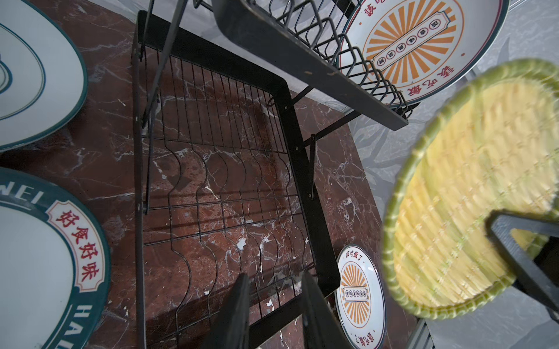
Q: Give the depth of the black dish rack near 306,168 relative to the camera.
A) 18.5cm
B) 39.8cm
A: B)
Q: Give the depth of the yellow striped plate near 454,212 relative to the camera.
A) 10.0cm
B) 20.4cm
C) 29.2cm
D) 14.3cm
A: D)
Q: Give the depth of the sunburst plate near 423,45 relative to the camera.
A) 11.9cm
B) 35.5cm
C) 17.1cm
D) 24.7cm
A: D)
Q: Calculate the tool-frame translation, excluding approach, that aligns the gripper with the yellow striped plate near 454,212.
A) left: 12.9cm and up: 0.0cm
B) right: 12.9cm and up: 0.0cm
A: B)
